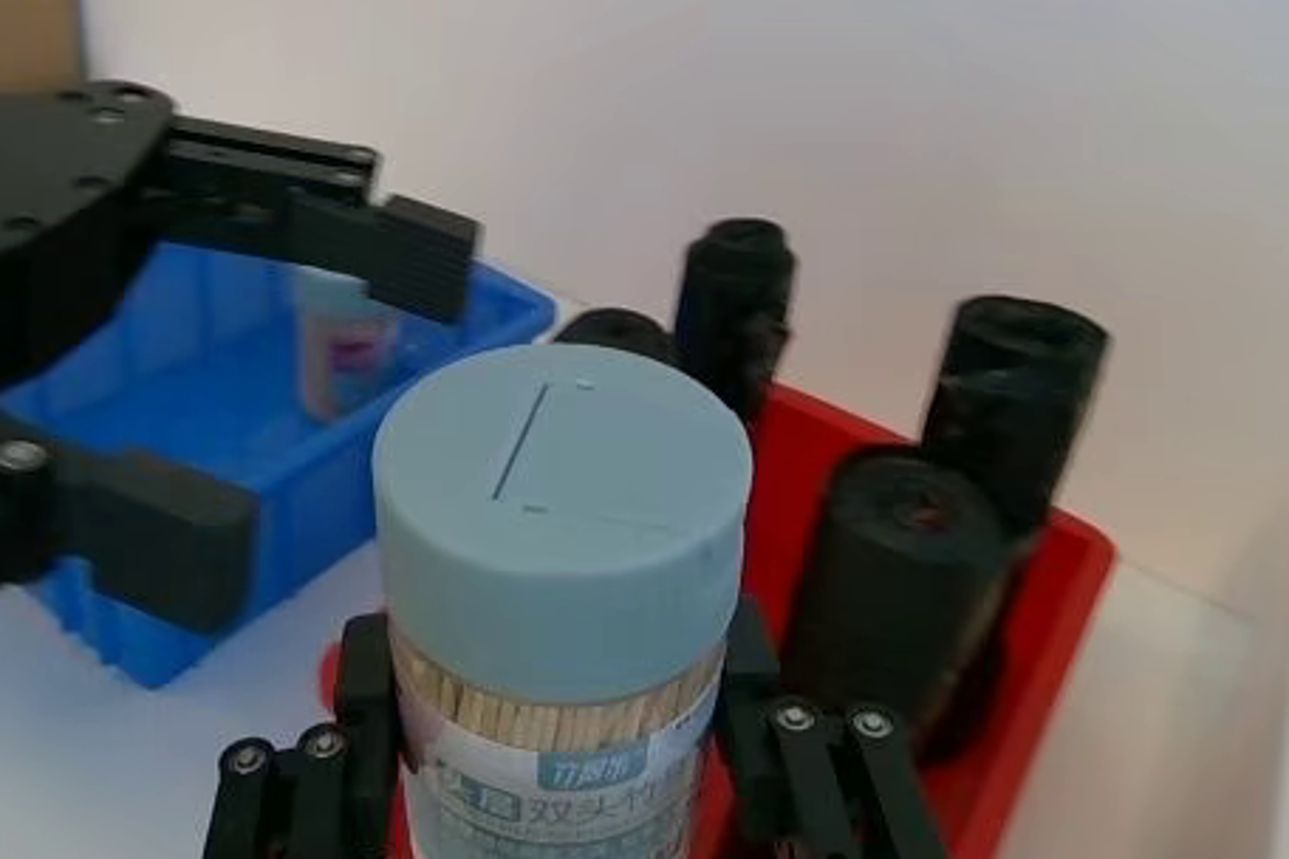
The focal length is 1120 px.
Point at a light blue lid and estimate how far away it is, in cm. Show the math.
Pixel: (561, 484)
Opposite edges: (380, 524), (742, 524)
Apparent size = 742 - 380 = 362 px
Actual size ≈ 4.1 cm
Depth = focal length · actual size / apparent size = 1120 · 4.1 / 362 = 12.7 cm
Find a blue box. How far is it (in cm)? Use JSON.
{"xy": [182, 377], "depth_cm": 54.7}
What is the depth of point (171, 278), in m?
0.530
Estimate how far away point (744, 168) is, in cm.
55.2
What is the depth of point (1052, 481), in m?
0.343
